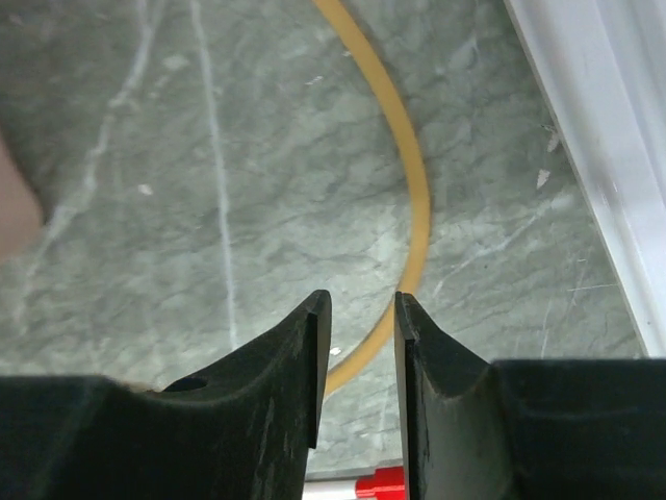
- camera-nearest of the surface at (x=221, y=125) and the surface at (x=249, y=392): surface at (x=249, y=392)
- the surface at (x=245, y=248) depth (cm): 20.0
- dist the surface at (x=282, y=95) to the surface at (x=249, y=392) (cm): 12.9
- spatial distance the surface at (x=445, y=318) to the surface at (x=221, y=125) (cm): 12.2
